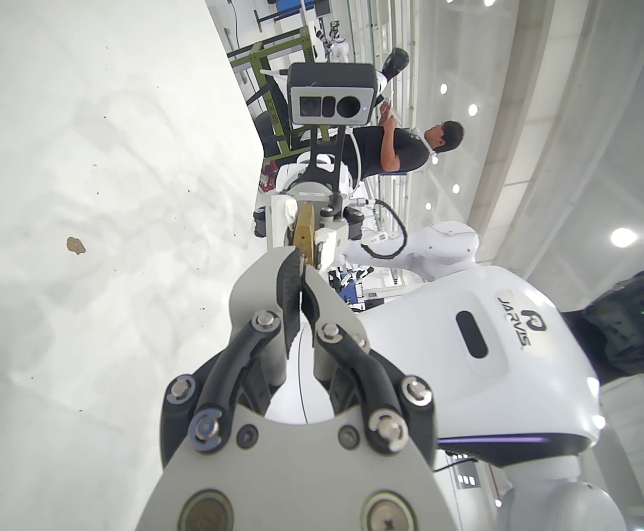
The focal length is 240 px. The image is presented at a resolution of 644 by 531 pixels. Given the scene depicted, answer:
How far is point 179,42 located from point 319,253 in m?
0.419

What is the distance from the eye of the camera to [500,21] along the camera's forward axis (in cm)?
268.6

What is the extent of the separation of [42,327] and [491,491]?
6.192m

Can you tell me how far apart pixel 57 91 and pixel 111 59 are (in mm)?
88

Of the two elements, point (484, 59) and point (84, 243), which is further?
point (484, 59)

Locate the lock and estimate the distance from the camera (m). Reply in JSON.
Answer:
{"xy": [304, 232], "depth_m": 0.151}

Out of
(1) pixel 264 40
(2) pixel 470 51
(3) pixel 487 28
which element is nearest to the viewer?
(1) pixel 264 40

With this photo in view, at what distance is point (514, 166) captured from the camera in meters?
3.256

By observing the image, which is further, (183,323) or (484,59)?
(484,59)

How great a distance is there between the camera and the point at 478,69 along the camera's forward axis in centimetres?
331.2

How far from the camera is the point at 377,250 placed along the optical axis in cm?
57.8

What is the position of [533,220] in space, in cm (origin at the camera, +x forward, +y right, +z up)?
(339.3, 340.3, 71.0)

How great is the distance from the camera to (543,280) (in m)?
3.476

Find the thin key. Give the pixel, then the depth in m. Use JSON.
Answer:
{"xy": [302, 258], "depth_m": 0.123}

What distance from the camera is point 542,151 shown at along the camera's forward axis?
2984mm

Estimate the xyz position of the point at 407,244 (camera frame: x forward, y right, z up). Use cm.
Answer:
(54.4, 23.3, 5.6)

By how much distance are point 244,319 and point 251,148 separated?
59.2 cm

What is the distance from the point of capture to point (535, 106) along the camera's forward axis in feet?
8.580

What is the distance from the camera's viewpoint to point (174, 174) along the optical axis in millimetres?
294
